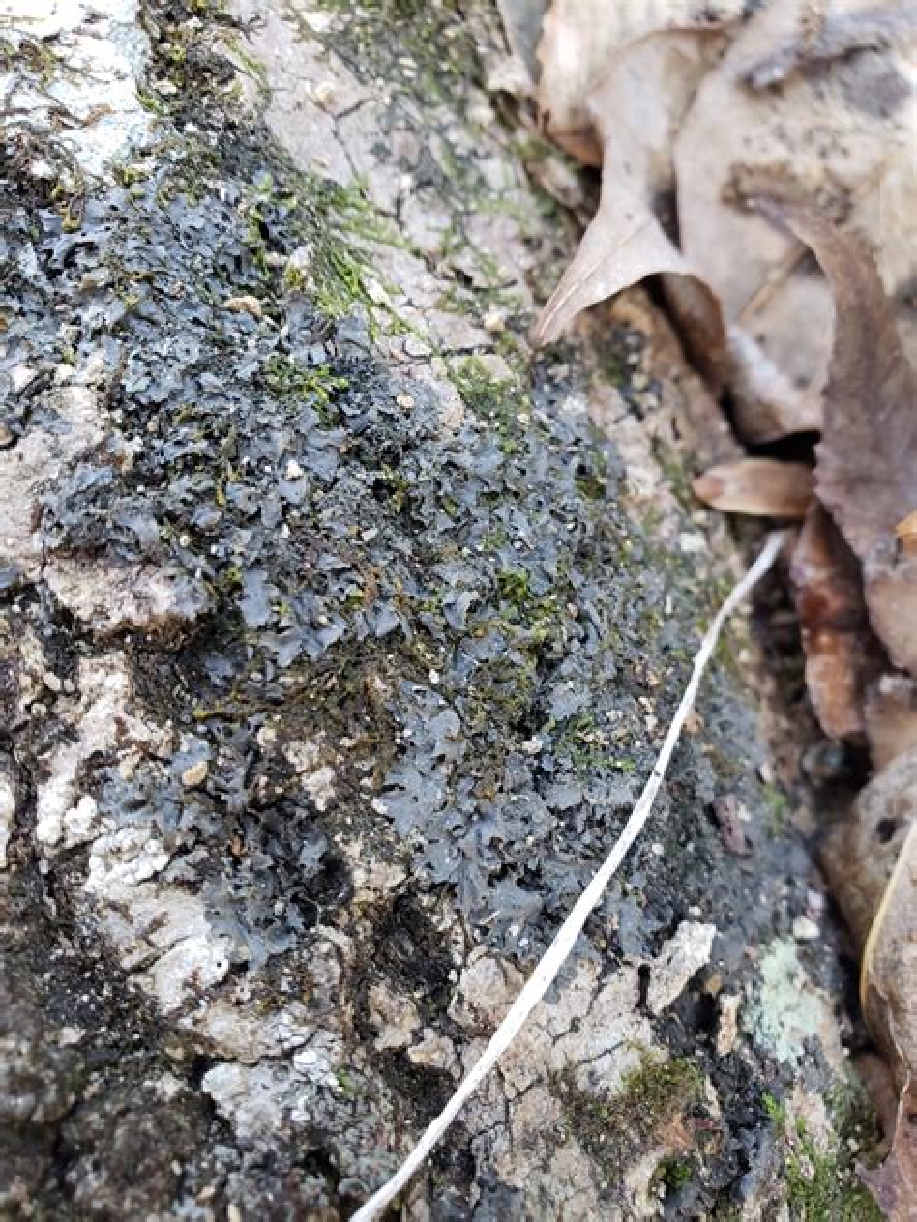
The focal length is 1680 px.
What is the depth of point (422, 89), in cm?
20.8
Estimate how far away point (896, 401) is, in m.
0.204
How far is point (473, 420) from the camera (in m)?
0.190
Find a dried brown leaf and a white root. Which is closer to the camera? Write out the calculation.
Dried brown leaf: pixel (635, 180), depth ≈ 20.8 cm
White root: pixel (579, 909), depth ≈ 17.7 cm
Depths: 17.7 < 20.8
Answer: white root
